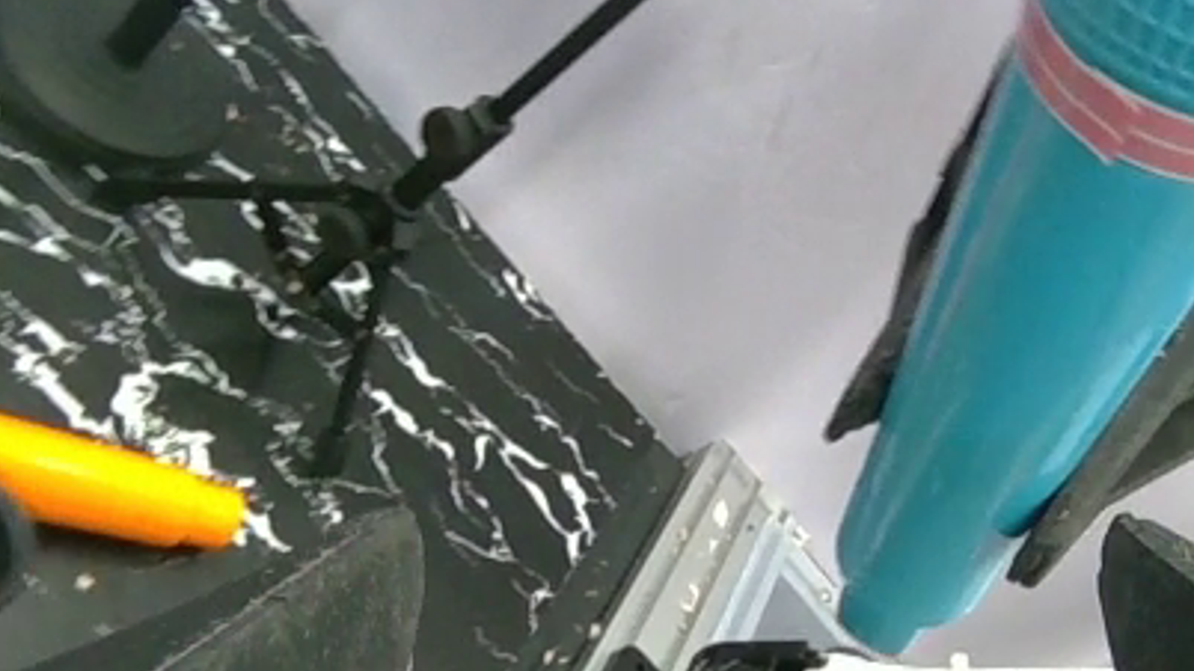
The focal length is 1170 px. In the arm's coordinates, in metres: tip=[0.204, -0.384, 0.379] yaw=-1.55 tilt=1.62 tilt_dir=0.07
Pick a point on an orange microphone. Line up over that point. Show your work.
Orange microphone: at (78, 482)
Spot straight below the gripper: below the image
Error right in the image ≈ -0.012 m
Error up in the image ≈ 0.179 m
Image right, in the arm's axes = (cos(yaw), sin(yaw)) = (cos(-1.55), sin(-1.55)) = (0.021, -1.000)
Image up, in the arm's axes = (-sin(yaw), cos(yaw)) = (1.000, 0.021)
Move = error right · image right + error up · image up = -0.012 · (0.021, -1.000) + 0.179 · (1.000, 0.021) = (0.179, 0.016) m
Goal = tip + move = (0.204, -0.384) + (0.179, 0.016) = (0.383, -0.368) m
Length of the move = √(0.179² + 0.016²) = 0.180 m
Lined up to begin with (within 0.02 m)? 0.180 ≥ 0.02, so no
